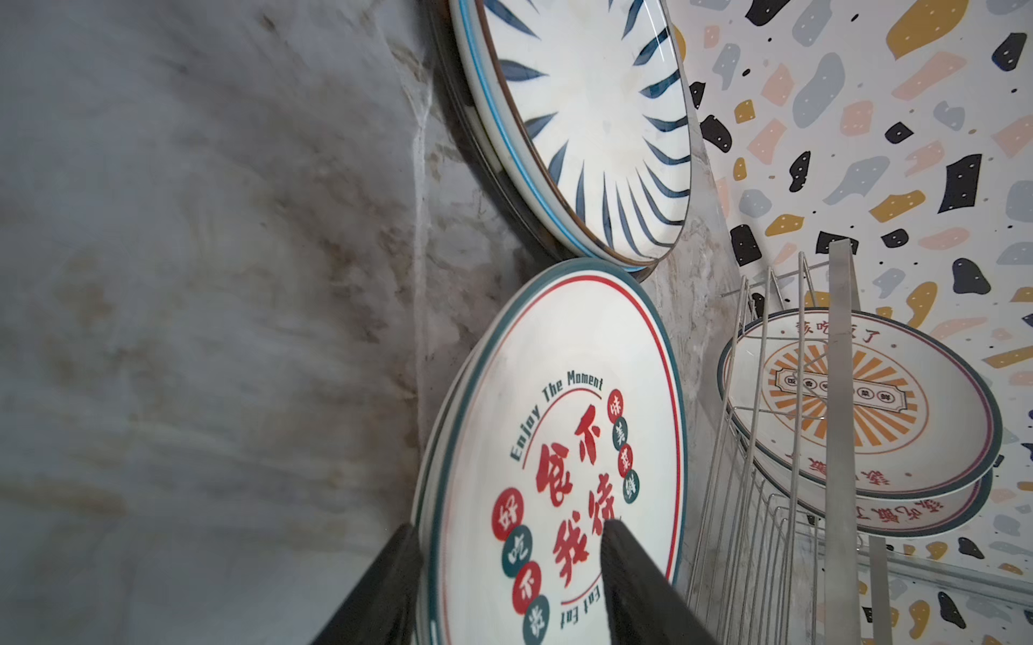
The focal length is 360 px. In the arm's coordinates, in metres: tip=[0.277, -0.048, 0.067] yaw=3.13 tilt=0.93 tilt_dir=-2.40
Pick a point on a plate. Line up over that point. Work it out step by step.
Plate: pixel (927, 417)
Spot straight below the gripper: (447, 522)
Error right in the picture ~ 0.375 m
Error up in the picture ~ 0.014 m
Picture right, in the arm's axes = (cos(yaw), sin(yaw)) = (cos(3.13), sin(3.13)) = (-1.000, 0.012)
Picture up, in the arm's axes = (-sin(yaw), cos(yaw)) = (-0.012, -1.000)
Move = error right * picture right + error up * picture up = 0.375 * (-1.000, 0.012) + 0.014 * (-0.012, -1.000) = (-0.375, -0.009) m
Goal = tip + move = (0.277, -0.048) + (-0.375, -0.009) = (-0.098, -0.057) m
Length of the move = sqrt((-0.375)**2 + (-0.009)**2) = 0.375 m
Already lined up (within 0.02 m)? 0.375 >= 0.02, so no
